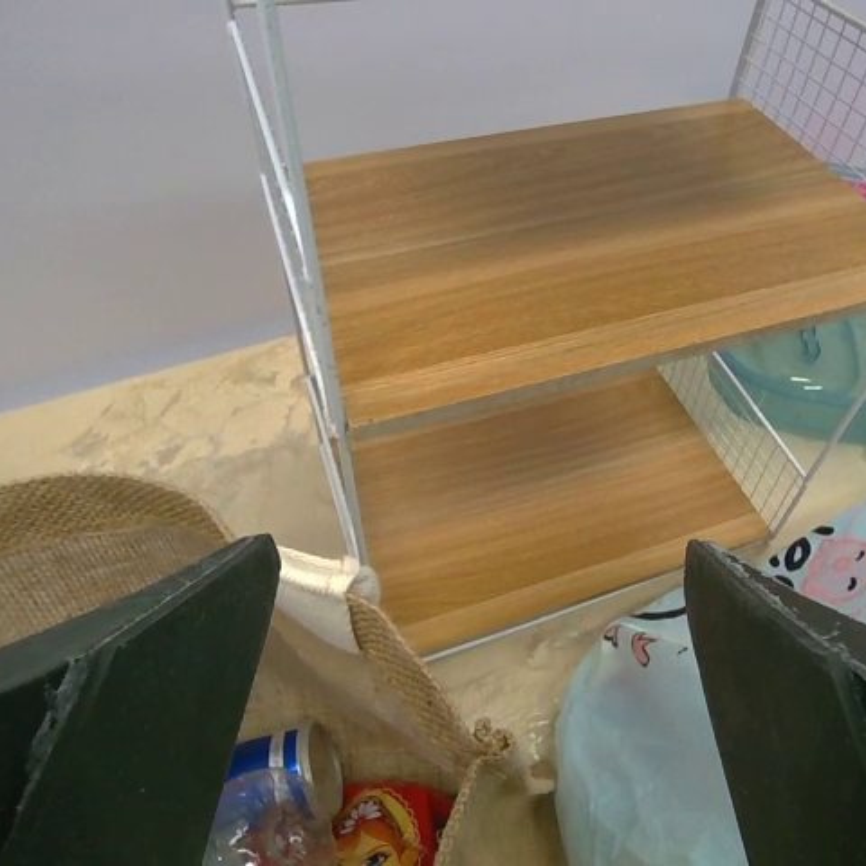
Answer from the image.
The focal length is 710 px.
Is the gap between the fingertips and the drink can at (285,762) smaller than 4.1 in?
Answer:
no
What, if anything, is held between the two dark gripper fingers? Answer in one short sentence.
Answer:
The gripper is not holding anything.
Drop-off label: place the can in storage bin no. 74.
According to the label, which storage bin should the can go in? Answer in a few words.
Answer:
Storage bin no. 74
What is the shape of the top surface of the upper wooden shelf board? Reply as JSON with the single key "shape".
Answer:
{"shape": "rectangle"}
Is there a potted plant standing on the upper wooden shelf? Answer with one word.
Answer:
No
